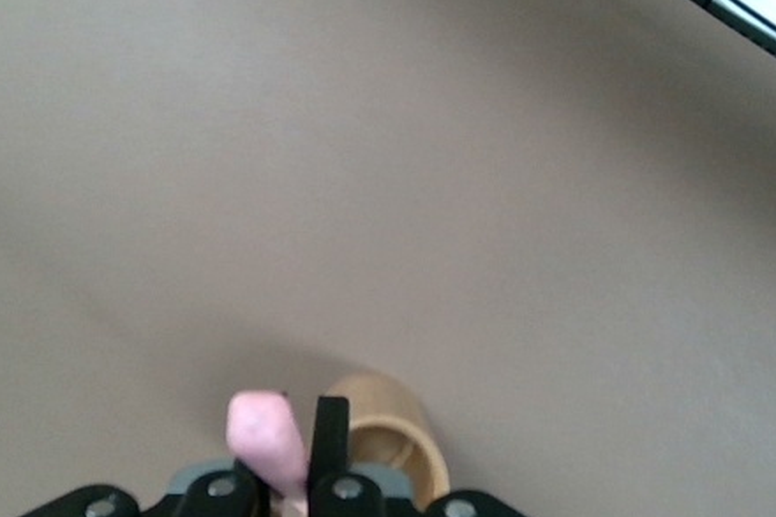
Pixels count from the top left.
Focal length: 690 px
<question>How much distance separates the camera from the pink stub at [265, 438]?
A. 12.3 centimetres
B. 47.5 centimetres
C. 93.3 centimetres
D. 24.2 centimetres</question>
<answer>A</answer>
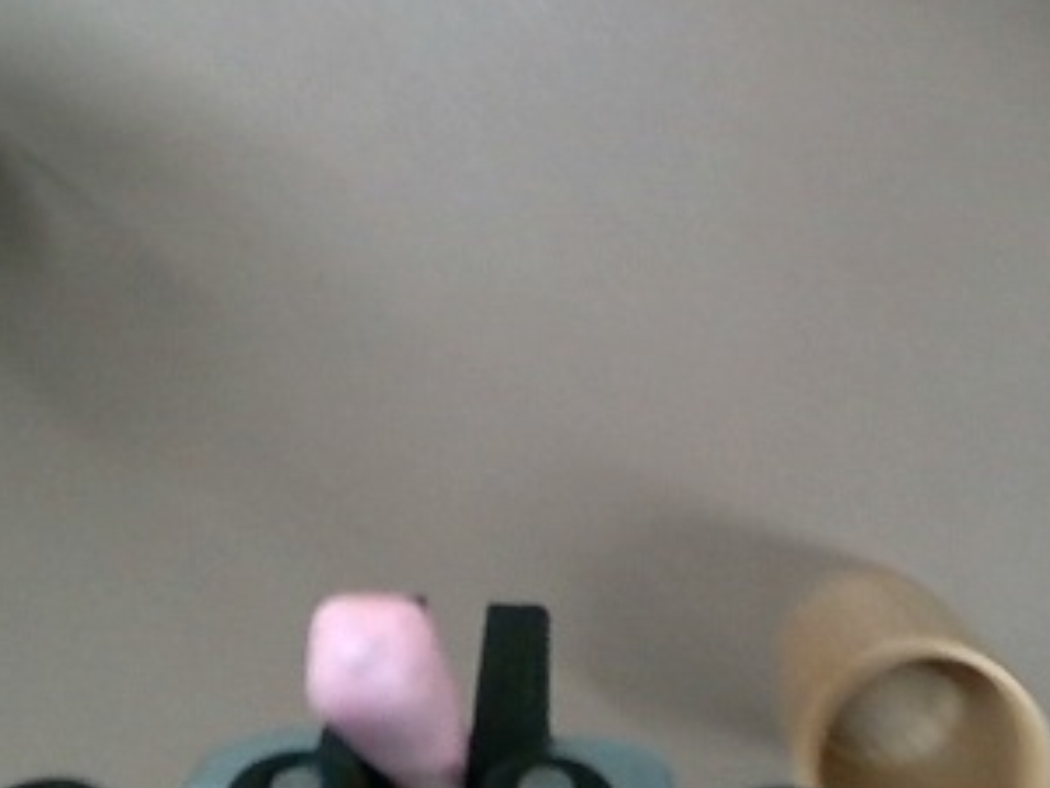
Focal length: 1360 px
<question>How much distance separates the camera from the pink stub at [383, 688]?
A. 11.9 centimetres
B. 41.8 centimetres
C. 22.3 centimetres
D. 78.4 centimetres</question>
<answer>A</answer>
